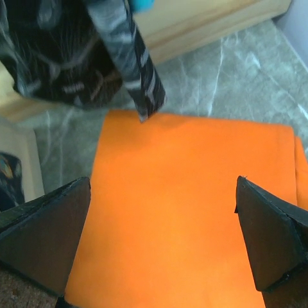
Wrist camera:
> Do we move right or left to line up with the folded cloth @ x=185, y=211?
Right, no doubt.
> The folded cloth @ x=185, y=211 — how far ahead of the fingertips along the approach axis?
5.6 centimeters more.
